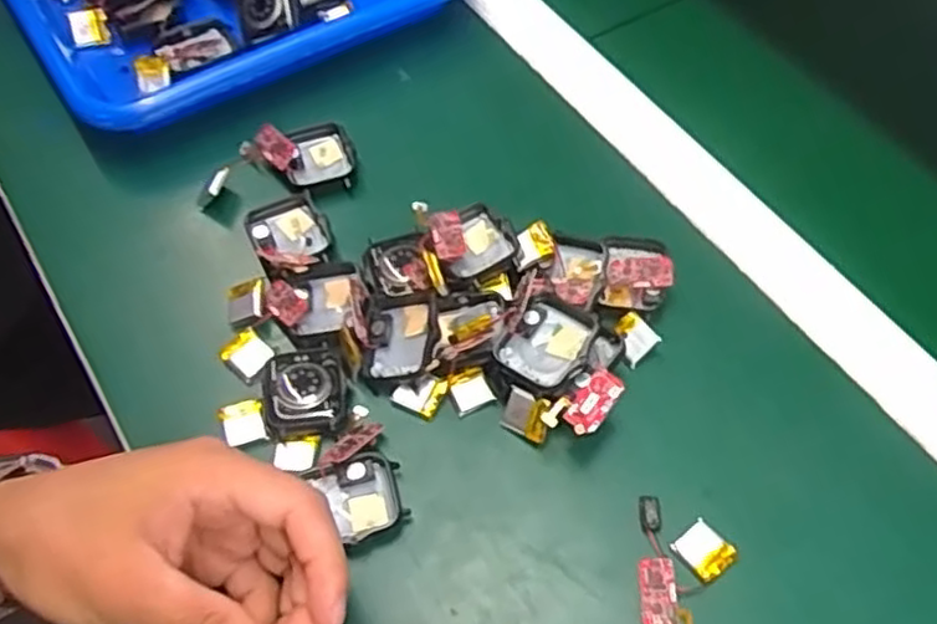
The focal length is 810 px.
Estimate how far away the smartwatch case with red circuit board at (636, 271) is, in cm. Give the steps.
Opposite edges: (603, 276), (675, 275)
Physical span ≈ 3.6 cm
Span in the image = √((675 - 603)² + (276 - 275)²) = 72 px
Distance = focal length × physical span / span in the image = 810 × 3.6 / 72 = 40.5 cm
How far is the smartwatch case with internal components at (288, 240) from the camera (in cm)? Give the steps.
Opposite edges: (254, 252), (325, 220)
Physical span ≈ 4.0 cm
Span in the image = √((325 - 254)² + (252 - 220)²) = 78 px
Distance = focal length × physical span / span in the image = 810 × 4.0 / 78 = 41.5 cm
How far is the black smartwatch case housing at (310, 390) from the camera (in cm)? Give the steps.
Opposite edges: (305, 351), (305, 436)
Physical span ≈ 3.9 cm
Span in the image = 436 - 351 = 85 px
Distance = focal length × physical span / span in the image = 810 × 3.9 / 85 = 37.2 cm
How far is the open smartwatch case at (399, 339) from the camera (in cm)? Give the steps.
Opposite edges: (387, 299), (387, 392)
Physical span ≈ 4.3 cm
Span in the image = 392 - 299 = 93 px
Distance = focal length × physical span / span in the image = 810 × 4.3 / 93 = 37.5 cm
